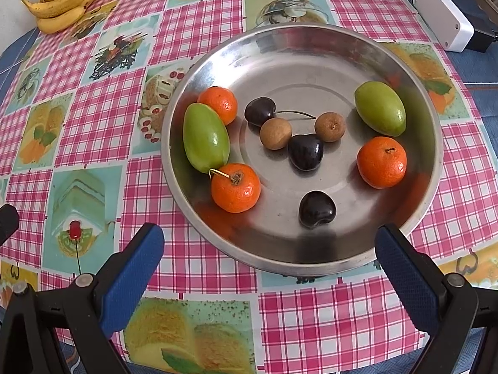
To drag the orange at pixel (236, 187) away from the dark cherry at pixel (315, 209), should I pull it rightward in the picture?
no
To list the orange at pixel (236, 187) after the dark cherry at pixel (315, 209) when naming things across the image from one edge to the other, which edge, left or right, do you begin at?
right
